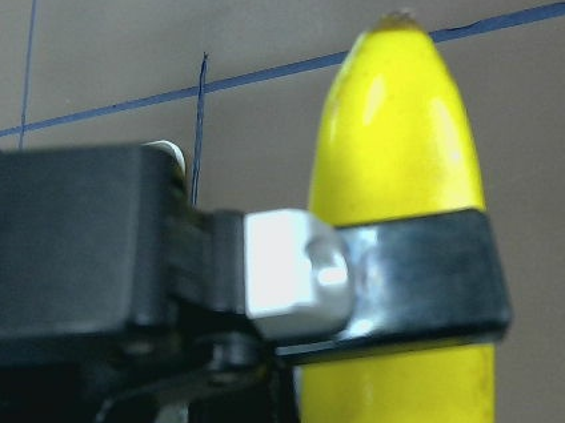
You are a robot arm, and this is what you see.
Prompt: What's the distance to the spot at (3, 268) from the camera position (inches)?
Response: 3.3

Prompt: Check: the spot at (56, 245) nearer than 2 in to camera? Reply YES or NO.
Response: NO

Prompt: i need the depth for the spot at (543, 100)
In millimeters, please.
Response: 410

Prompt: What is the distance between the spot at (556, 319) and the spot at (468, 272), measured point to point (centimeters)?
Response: 32.7

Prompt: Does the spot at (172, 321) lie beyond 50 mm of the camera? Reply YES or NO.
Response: YES

